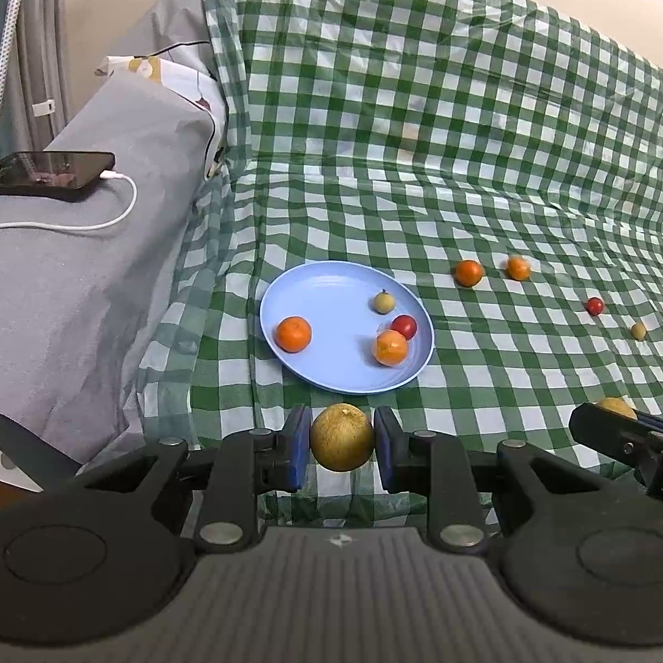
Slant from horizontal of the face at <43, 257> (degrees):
22
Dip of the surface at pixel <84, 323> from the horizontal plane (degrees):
68
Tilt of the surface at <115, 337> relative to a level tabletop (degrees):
89
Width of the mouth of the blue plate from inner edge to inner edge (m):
0.183
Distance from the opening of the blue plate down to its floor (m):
0.019
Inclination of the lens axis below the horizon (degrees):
49
